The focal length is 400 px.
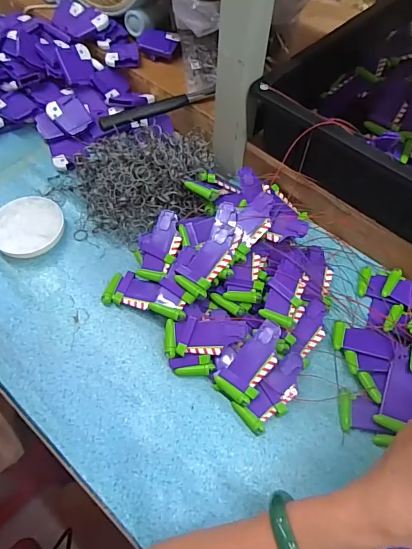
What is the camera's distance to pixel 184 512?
0.381 metres

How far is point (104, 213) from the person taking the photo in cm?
52.3

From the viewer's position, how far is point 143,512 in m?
0.378

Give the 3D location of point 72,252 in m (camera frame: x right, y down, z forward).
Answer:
(-0.174, -0.029, 0.521)

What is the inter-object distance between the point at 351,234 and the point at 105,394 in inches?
14.29

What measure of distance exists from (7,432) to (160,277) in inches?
12.29

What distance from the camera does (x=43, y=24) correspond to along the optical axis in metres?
0.678

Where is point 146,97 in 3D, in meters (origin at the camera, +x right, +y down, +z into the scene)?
(-0.091, -0.274, 0.613)

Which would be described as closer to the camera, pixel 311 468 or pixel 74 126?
pixel 311 468

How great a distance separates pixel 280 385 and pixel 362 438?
10.0 cm

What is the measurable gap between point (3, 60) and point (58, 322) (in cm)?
44.3

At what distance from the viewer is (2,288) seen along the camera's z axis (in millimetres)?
488

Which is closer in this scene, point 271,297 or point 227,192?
point 271,297

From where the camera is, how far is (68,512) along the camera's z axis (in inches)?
40.71

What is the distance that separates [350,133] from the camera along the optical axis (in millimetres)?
430

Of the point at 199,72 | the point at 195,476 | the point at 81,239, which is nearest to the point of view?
the point at 195,476

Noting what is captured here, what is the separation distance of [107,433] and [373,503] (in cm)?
25.6

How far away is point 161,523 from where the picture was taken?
37.4cm

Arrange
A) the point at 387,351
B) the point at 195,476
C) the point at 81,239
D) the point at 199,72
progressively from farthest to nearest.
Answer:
1. the point at 199,72
2. the point at 81,239
3. the point at 387,351
4. the point at 195,476

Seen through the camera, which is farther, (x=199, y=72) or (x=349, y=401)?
(x=199, y=72)

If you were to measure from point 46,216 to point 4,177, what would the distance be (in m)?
0.122

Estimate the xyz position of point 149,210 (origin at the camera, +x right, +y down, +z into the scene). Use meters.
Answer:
(-0.074, -0.084, 0.518)

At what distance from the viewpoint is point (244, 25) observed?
407mm
